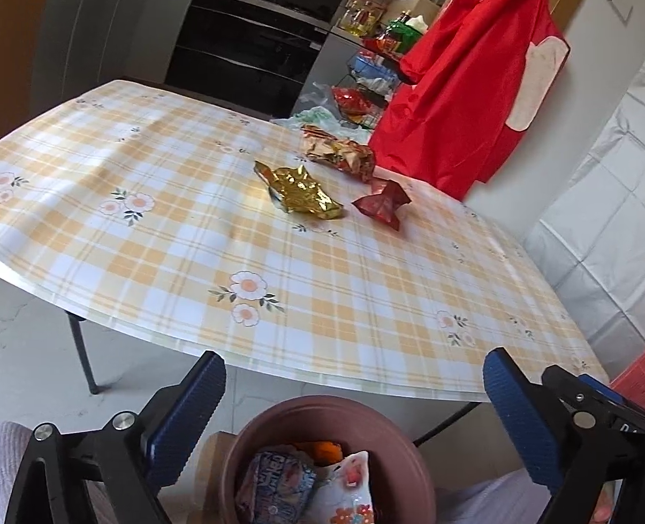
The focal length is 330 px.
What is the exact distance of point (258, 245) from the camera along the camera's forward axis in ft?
1.254

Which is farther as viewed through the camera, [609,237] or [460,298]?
[609,237]

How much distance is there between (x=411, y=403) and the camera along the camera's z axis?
2.985 ft

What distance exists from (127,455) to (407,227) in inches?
22.92

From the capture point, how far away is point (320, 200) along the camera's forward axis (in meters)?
0.502

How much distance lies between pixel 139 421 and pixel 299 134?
2.440 ft

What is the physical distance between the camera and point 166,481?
65mm

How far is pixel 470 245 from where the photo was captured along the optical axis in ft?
2.183

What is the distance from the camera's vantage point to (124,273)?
27.2 centimetres

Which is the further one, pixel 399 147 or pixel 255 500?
pixel 399 147

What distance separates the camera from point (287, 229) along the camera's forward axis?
432 millimetres

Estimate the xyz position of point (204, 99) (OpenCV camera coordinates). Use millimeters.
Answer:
(-793, -1047, 1872)

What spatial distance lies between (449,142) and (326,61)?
141.0 cm

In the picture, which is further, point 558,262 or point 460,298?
point 558,262

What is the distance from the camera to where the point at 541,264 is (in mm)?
906

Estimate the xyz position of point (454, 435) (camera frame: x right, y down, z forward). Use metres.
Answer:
(0.392, 0.536, 0.852)

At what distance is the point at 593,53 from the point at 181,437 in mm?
1084
